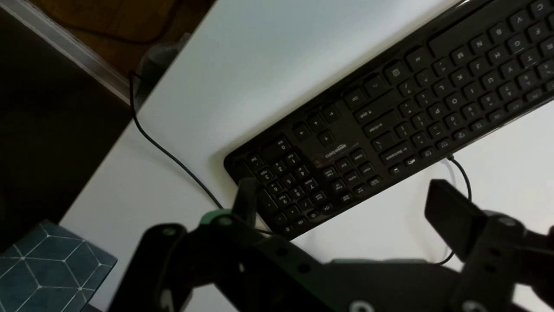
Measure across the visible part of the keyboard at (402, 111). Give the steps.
Actual size ≈ 13.4 cm
Endpoints: (374, 58), (431, 164)
Size in pixels = sqrt((431 - 374)^2 + (164 - 58)^2) = 120 px
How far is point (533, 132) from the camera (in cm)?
35.7
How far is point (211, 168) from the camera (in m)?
0.396
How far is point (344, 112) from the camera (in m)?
0.345
